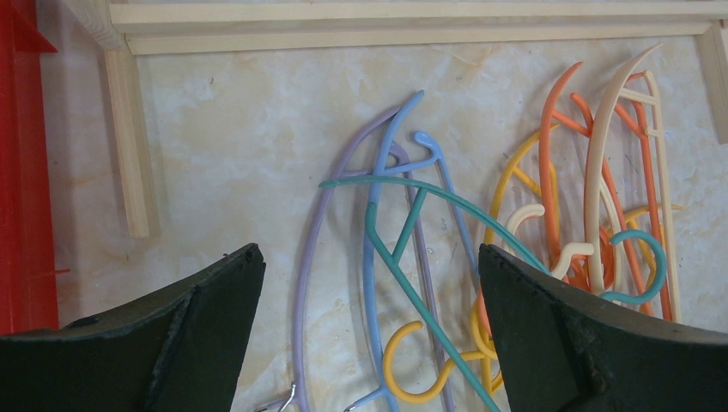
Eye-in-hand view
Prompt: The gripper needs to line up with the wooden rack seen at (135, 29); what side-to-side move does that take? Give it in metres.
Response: Left 0.150m

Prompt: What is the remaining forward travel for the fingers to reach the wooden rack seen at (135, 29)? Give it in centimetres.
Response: 15.5cm

